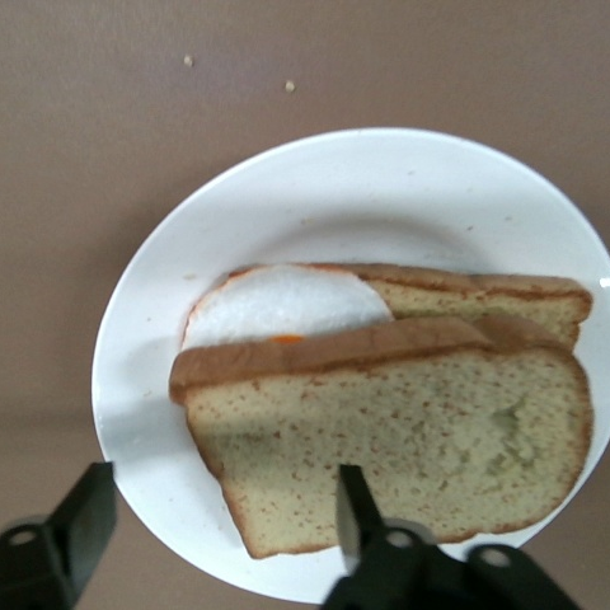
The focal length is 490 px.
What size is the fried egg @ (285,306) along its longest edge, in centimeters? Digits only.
7.5
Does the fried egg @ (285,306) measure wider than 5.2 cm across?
nope
